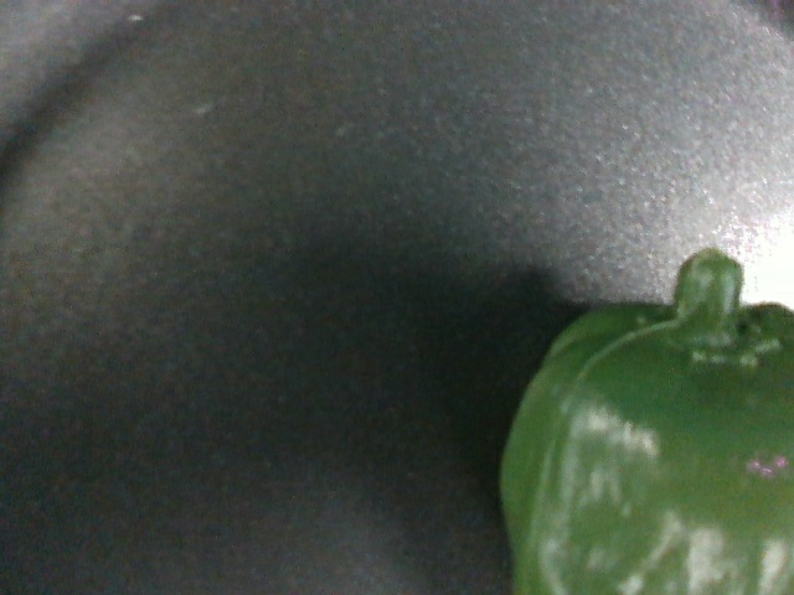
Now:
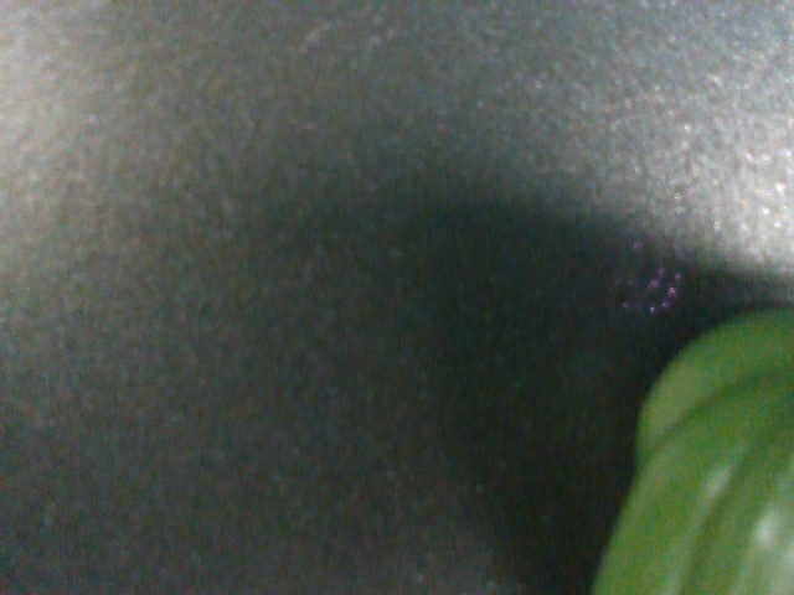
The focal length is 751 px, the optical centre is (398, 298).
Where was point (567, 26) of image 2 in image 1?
[502, 125]
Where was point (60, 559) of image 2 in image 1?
[181, 465]
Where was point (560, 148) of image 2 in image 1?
[498, 201]
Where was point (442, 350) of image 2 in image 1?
[424, 330]
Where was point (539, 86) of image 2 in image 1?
[484, 162]
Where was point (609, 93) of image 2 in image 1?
[529, 167]
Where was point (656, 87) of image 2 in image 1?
[559, 163]
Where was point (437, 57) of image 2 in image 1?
[420, 144]
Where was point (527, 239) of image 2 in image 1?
[478, 260]
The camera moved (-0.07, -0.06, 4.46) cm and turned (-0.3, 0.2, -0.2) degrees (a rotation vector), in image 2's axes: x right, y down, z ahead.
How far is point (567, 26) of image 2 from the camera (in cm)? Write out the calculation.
Same point in image 1: (502, 125)
Lens distortion: small
With the camera's turn undone = (502, 125) rotated by (0.3, -0.2, 0.2) degrees = (500, 121)
Disparity in y = 121 − 26 = 95 px
Pixels from centre = 121 − 298 = -177 px
Depth = (focal length × move down − pixels from centre × move ahead) ÷ disparity = (751 × (-0.06) − (-177) × 4.46) ÷ 95 = (-45.06 − (-789.42)) ÷ 95 = 744.36 ÷ 95 = 7.8 cm
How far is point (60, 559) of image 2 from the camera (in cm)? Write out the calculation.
Same point in image 1: (181, 465)
Lens distortion: small
With the camera's turn undone = (181, 465) rotated by (0.3, -0.2, 0.2) degrees = (178, 460)
Disparity in x = 178 − 60 = 118 px
Pixels from centre = 178 − 398 = -220 px
Depth = (focal length × move right − pixels from centre × move ahead) ÷ disparity = (751 × (-0.07) − (-220) × 4.46) ÷ 118 = (-52.57 − (-981.2)) ÷ 118 = 928.63 ÷ 118 = 7.9 cm
